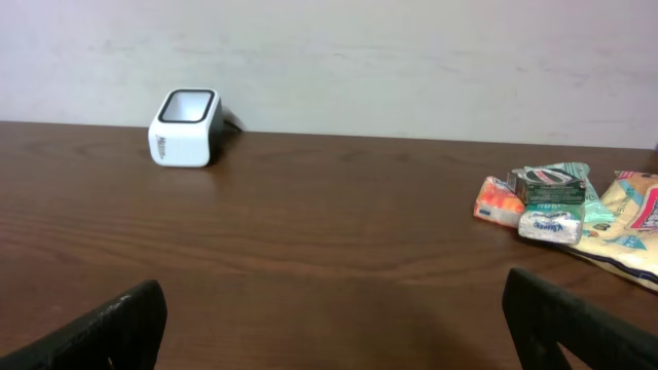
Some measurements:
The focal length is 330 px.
* **distance, fingertips to the teal packet at [597, 214]:** 40.7 centimeters.
